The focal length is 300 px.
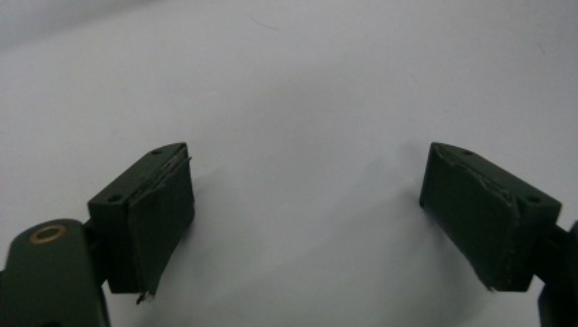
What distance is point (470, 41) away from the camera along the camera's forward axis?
0.459ft

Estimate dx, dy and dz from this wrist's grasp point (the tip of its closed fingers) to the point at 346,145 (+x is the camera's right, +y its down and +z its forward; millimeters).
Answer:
(13, -15, 2)

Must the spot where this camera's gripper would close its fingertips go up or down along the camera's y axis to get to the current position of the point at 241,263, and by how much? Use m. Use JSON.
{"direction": "down", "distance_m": 0.025}

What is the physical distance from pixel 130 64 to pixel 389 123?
0.117 metres

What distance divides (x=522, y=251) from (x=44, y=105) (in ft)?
0.560

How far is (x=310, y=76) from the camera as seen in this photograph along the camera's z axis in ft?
0.427

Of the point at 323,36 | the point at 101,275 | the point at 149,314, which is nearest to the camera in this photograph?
the point at 101,275

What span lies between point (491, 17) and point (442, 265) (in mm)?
129

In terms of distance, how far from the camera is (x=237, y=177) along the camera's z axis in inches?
4.30

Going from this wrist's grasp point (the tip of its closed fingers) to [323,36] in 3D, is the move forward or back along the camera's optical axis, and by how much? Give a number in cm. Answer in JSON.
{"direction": "forward", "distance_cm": 2.8}

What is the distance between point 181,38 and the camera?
0.140 metres

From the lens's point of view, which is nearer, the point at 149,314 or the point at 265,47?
the point at 149,314

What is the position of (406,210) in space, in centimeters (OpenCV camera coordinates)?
(4.1, 1.6, 10.4)

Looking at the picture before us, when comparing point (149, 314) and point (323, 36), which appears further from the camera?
point (323, 36)

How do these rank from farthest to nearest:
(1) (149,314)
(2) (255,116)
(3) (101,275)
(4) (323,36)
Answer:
(4) (323,36) → (2) (255,116) → (1) (149,314) → (3) (101,275)

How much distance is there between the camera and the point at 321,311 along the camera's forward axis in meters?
0.090

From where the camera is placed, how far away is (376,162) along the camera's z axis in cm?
11.2

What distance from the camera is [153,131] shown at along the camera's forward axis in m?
0.118

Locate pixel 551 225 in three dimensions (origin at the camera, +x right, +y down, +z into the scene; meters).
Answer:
(0.055, 0.013, 0.062)

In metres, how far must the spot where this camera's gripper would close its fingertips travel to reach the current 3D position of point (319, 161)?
0.009

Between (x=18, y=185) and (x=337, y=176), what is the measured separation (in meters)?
0.117

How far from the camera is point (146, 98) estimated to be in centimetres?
12.5

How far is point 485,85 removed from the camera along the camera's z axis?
0.422 feet

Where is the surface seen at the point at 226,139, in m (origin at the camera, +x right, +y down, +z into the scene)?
(-0.024, -0.009, 0.116)

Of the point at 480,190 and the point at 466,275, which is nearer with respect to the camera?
the point at 480,190

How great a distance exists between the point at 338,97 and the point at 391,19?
0.187ft
